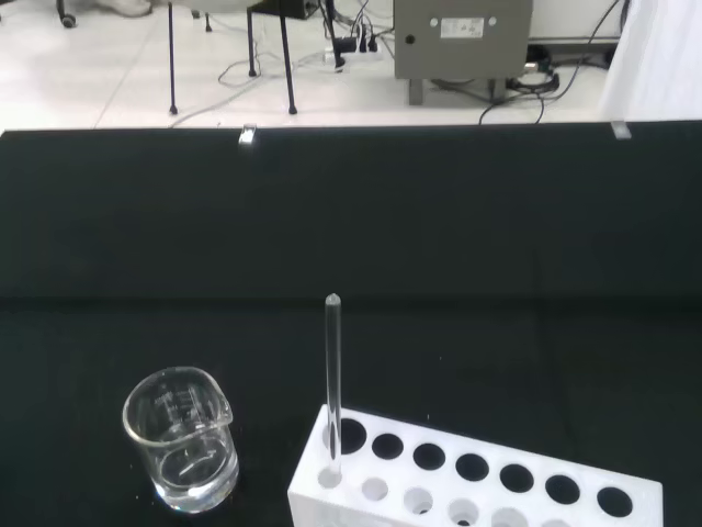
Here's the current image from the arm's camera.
**depth of point (443, 243)**
73.1 cm

**depth of point (70, 204)**
80.3 cm

**depth of point (143, 293)**
68.9 cm

**depth of point (226, 336)**
64.3 cm

